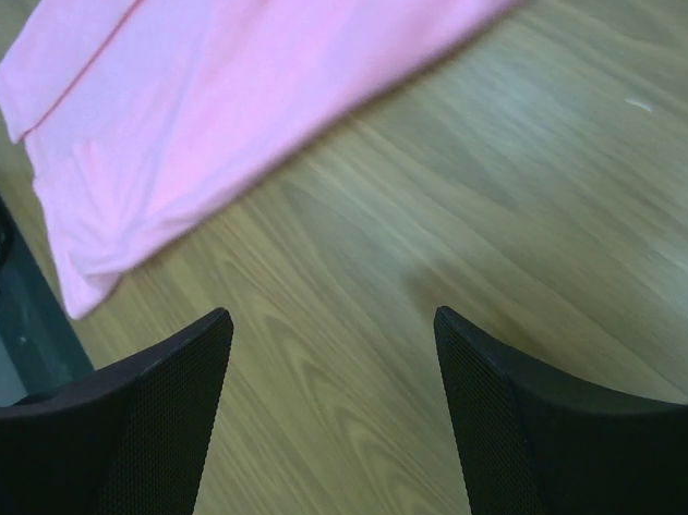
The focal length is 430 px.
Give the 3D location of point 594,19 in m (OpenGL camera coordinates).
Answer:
(0.090, 0.086, -0.154)

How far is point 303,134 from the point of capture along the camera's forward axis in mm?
224

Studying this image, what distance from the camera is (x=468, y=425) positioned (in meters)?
0.112

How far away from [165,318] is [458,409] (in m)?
0.237

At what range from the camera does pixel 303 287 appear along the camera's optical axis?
233mm

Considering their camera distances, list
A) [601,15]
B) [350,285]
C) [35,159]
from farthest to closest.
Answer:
[35,159], [350,285], [601,15]

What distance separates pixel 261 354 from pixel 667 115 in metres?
0.220

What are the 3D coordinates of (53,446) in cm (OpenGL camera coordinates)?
(-4.2, -2.8, -6.2)

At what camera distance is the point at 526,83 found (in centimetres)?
16.7

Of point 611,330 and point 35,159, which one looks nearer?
point 611,330

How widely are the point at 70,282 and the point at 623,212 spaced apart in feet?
1.291

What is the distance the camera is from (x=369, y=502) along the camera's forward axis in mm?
221

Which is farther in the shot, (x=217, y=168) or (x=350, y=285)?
(x=217, y=168)

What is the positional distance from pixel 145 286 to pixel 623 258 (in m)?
0.290

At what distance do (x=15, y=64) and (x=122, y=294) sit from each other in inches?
9.65

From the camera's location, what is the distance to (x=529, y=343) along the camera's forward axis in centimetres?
17.4

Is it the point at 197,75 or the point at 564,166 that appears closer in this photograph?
the point at 564,166

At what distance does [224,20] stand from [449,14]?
0.137 m

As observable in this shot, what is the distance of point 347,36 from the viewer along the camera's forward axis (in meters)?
0.206

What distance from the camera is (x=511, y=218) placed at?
6.88 inches

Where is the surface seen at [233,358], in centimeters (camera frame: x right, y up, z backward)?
(-6.8, -6.3, -26.6)

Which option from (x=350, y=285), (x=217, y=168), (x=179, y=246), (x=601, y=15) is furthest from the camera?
(x=179, y=246)

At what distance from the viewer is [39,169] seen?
0.379 meters
